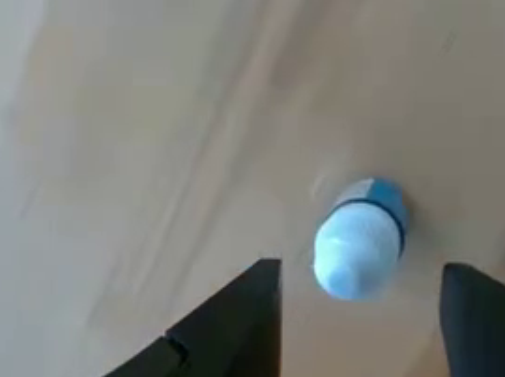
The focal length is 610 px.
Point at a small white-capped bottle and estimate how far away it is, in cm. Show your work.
Position in the image: (363, 230)
Opposite edges: (321, 225), (401, 252)
Apparent span = √((401 − 321)² + (252 − 225)²) = 84 px
Real span ≈ 1.8 cm
Distance = focal length × real span / apparent span = 610 × 1.8 / 84 = 13.1 cm
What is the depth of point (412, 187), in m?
0.157
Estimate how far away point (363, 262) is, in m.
0.121
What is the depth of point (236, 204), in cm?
16.8
